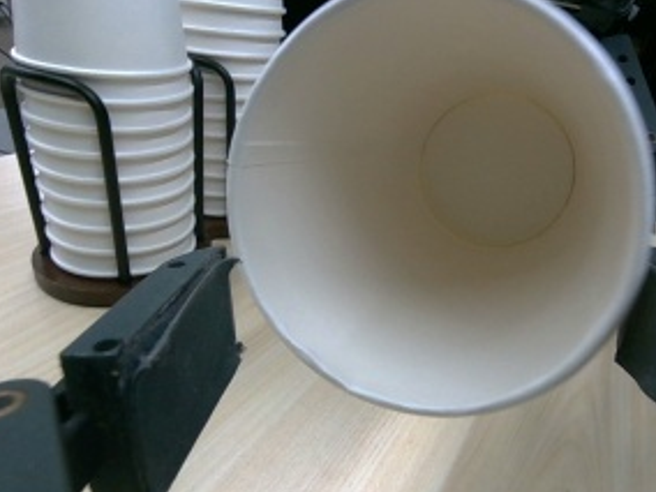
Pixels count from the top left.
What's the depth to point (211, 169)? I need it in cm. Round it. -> It's 36 centimetres away.
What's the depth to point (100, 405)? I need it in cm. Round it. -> It's 7 centimetres away.
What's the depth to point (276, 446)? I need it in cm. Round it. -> It's 23 centimetres away.
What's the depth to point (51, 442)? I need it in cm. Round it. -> It's 6 centimetres away.
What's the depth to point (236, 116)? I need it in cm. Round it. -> It's 35 centimetres away.
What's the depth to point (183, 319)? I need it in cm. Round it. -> It's 8 centimetres away.
